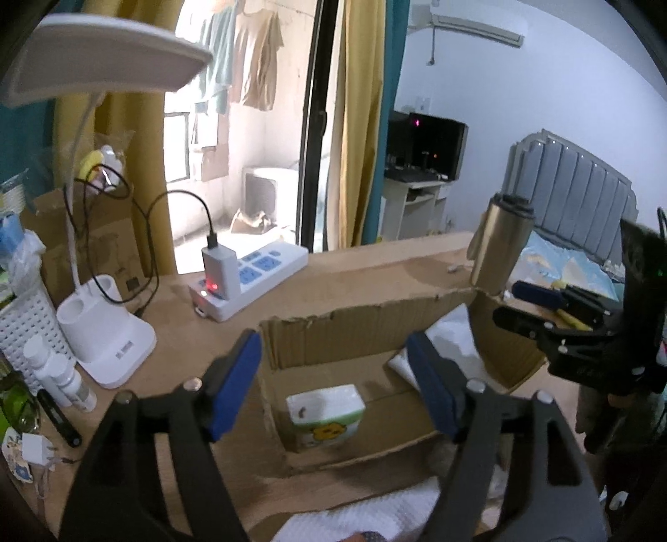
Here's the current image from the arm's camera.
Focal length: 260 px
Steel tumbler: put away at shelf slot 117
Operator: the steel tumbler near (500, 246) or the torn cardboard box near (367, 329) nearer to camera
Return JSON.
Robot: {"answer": "torn cardboard box"}
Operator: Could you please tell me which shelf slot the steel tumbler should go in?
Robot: Slot 117
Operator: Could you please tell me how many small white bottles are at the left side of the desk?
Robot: Two
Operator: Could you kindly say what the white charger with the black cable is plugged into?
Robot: The white power strip
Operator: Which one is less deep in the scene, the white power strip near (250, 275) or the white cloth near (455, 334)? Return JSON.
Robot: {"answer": "white cloth"}
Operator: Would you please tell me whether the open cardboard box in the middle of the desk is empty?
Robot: No, it isn't
